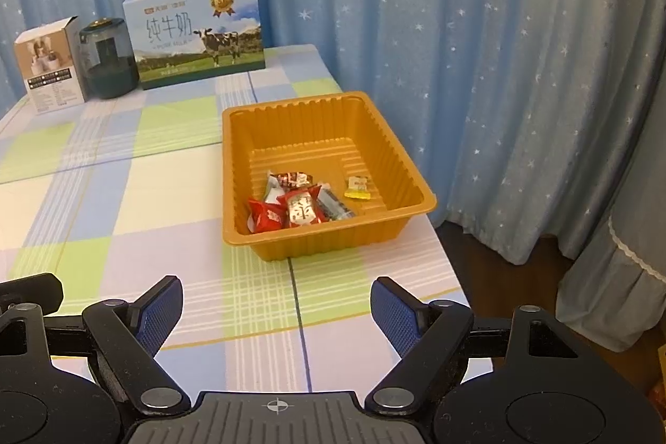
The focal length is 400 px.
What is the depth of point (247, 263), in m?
0.44
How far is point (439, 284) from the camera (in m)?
0.38
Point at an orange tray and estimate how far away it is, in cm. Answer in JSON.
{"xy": [332, 138], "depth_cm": 60.3}
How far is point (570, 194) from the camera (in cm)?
115.5
